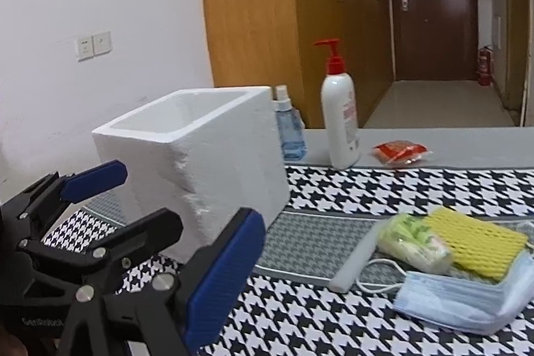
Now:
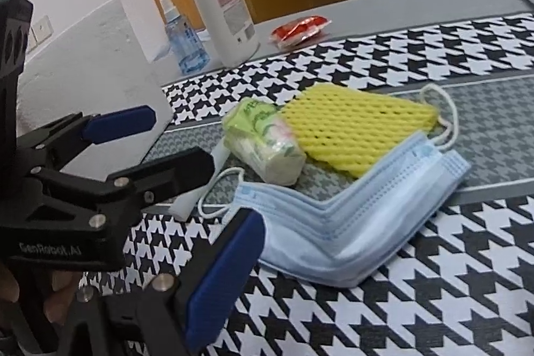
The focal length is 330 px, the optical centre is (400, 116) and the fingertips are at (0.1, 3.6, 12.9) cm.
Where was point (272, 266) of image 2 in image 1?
[439, 323]
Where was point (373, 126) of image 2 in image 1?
[492, 244]
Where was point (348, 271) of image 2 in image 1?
[498, 324]
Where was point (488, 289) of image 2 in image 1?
out of view
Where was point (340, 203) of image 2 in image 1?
[504, 287]
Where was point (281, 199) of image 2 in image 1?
[453, 284]
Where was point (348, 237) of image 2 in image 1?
[501, 306]
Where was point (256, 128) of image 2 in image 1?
[418, 236]
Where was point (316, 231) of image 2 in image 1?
[487, 302]
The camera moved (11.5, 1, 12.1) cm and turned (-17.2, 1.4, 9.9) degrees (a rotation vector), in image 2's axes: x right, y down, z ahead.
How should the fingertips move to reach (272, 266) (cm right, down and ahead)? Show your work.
In image 1: (439, 323)
Lens distortion: too large to triangulate
Depth ≈ 14.8 cm
Right of the camera ≈ -6.6 cm
Down from the camera ≈ 7.7 cm
From the fingertips = (right, down, depth) − fingertips = (-6.6, 7.7, 14.8) − (0.1, 3.6, 12.9) = (-6.7, 4.1, 1.9) cm
Would the fingertips close on that exact spot? no
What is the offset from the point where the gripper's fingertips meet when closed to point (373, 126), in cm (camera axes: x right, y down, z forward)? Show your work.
In image 1: (492, 244)
Lens distortion: too large to triangulate
Depth ≈ 21.2 cm
Right of the camera = (x − centre x) × depth ÷ focal length = (373 − 400) × 21.2 ÷ 330 = -1.7 cm
Down from the camera = (y − centre y) × depth ÷ focal length = (126 − 116) × 21.2 ÷ 330 = 0.6 cm
From the fingertips = (right, down, depth) − fingertips = (-1.7, 0.6, 21.2) − (0.1, 3.6, 12.9) = (-1.8, -3.0, 8.3) cm
Would the fingertips close on that exact spot? no
